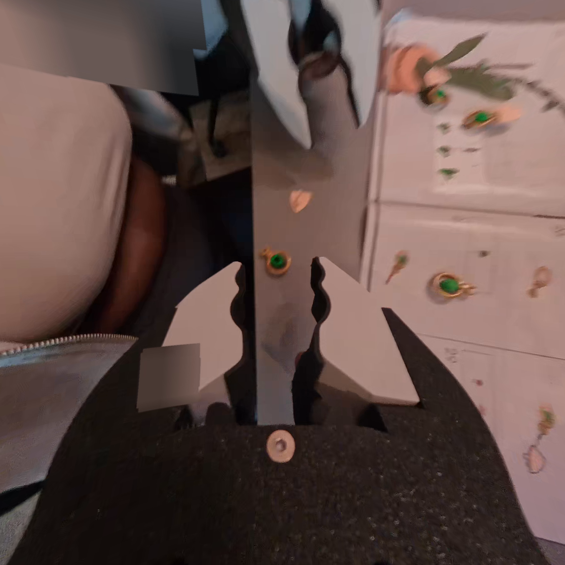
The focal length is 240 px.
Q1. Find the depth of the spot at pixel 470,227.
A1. 17.0 centimeters

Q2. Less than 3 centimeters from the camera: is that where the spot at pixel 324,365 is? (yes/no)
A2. no

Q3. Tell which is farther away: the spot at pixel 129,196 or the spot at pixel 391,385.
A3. the spot at pixel 129,196

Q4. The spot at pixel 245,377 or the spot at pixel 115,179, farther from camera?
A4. the spot at pixel 115,179

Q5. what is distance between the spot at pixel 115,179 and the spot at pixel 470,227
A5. 28.6 centimeters

